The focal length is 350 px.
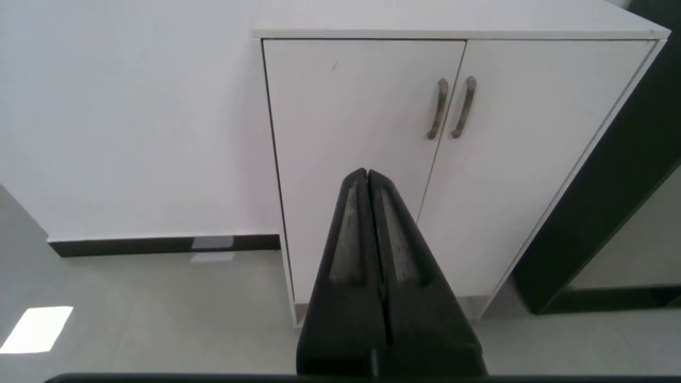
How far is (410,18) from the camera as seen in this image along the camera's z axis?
423 millimetres

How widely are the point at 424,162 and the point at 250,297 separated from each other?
24.11 inches

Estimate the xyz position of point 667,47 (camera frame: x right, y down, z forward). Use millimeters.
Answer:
(517, -236, 541)

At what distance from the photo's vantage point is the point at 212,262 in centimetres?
96.0

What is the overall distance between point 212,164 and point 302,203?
29.6 cm

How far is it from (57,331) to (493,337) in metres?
1.076

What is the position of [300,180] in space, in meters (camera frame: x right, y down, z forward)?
(-0.061, -0.025, 0.533)

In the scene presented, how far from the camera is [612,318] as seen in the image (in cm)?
91.6

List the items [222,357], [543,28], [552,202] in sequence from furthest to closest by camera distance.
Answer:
1. [222,357]
2. [552,202]
3. [543,28]

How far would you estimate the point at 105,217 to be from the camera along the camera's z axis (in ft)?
2.824

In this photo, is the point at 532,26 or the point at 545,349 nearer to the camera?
the point at 532,26

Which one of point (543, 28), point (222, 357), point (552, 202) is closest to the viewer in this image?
point (543, 28)

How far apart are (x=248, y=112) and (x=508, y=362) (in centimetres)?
82.7

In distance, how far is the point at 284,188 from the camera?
54.2cm

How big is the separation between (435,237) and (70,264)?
974 mm

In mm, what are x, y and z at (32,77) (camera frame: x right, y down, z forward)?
(-524, -204, 581)

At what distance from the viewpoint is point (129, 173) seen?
0.759 meters

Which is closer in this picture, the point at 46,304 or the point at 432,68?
the point at 432,68

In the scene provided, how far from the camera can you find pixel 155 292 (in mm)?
903

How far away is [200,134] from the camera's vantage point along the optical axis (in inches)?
27.29

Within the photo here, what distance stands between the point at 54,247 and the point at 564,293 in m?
1.316

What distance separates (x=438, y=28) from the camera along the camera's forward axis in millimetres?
393

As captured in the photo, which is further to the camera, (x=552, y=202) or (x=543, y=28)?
(x=552, y=202)
